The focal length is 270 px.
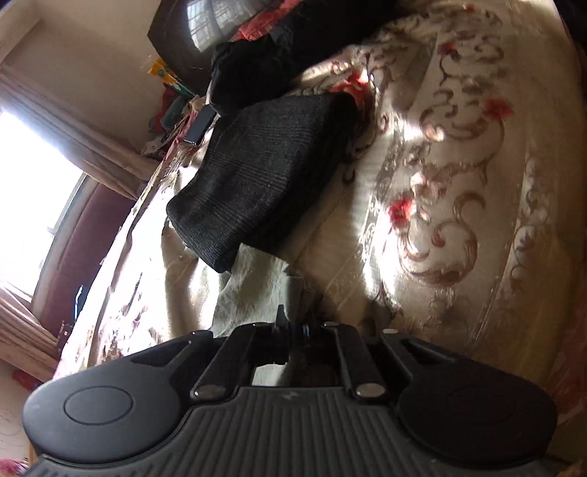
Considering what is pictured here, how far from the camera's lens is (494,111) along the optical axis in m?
0.131

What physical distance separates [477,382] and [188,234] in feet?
0.949

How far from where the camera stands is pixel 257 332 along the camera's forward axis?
0.093 metres

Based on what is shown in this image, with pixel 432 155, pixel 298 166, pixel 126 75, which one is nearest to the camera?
pixel 432 155

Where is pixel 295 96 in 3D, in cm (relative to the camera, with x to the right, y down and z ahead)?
(0.7, -18.3, 29.5)

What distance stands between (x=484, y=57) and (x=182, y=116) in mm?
1709

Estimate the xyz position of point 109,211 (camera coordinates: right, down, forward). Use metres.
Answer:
(-1.462, -0.294, 1.862)

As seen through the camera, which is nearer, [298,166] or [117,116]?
[298,166]

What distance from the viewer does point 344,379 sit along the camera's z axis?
0.062m

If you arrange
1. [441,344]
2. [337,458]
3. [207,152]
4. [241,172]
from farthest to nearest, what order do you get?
[207,152] > [241,172] > [441,344] > [337,458]

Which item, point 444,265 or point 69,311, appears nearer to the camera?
point 444,265

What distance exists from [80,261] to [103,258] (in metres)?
0.251

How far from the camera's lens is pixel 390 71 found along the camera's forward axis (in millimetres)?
211

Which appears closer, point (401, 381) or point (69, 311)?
point (401, 381)

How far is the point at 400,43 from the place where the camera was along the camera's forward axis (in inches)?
8.76

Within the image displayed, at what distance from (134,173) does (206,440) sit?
2.255m

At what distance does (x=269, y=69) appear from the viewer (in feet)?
1.186

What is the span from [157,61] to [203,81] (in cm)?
49.7

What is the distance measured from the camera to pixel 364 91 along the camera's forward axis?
25.1 centimetres

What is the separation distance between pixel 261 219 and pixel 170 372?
7.58 inches

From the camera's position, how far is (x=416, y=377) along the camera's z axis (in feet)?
0.189

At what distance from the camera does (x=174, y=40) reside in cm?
102.5

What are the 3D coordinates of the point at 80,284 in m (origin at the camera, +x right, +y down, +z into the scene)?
(-1.729, 0.307, 1.764)
